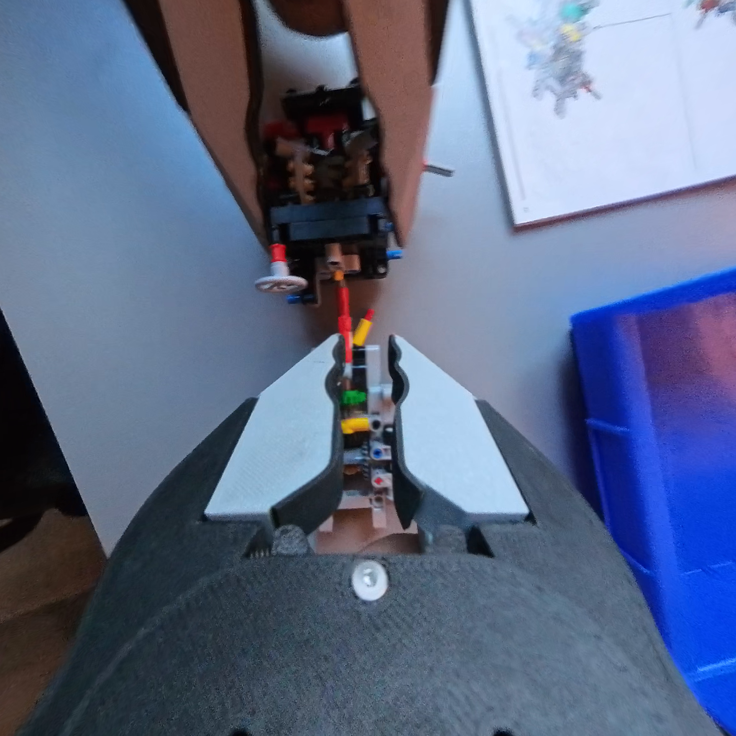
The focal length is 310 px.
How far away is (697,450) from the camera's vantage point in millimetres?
210

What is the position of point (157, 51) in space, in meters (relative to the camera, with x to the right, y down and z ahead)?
(-0.070, -0.106, 0.103)

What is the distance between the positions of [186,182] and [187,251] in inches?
1.58

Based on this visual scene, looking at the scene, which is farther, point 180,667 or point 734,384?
point 734,384

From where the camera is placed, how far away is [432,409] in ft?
0.299

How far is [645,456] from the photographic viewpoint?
0.507ft

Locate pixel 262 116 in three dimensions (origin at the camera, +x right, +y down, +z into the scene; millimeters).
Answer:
(-63, -150, 184)

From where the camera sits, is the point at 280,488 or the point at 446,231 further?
the point at 446,231

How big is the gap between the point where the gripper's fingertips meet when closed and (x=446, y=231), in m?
0.097

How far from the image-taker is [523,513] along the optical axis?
6.4 centimetres

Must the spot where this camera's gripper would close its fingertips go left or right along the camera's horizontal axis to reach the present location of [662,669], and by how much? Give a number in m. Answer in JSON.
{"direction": "right", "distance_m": 0.042}

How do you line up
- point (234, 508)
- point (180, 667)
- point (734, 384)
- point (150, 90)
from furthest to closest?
point (734, 384) > point (150, 90) > point (234, 508) > point (180, 667)

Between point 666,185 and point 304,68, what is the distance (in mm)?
238

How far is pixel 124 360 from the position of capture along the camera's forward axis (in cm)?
18.6

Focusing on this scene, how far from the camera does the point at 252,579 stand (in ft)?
0.163

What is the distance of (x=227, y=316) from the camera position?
0.189 m

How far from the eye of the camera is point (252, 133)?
0.126 meters

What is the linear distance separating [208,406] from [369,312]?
0.376 feet

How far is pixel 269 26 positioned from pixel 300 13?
82 millimetres

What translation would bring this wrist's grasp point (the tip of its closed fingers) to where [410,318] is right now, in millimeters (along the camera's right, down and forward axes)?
(27, -18, 43)

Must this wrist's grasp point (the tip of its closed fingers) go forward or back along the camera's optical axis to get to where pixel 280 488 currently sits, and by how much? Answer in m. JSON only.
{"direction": "back", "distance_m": 0.085}

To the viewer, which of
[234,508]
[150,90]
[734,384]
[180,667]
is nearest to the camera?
[180,667]

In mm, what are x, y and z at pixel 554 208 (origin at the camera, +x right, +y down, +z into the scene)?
(118, -100, 195)

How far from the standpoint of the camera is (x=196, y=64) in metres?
0.106

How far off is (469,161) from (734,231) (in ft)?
0.608

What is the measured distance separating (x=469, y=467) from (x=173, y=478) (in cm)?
6.8

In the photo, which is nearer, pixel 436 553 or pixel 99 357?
pixel 436 553
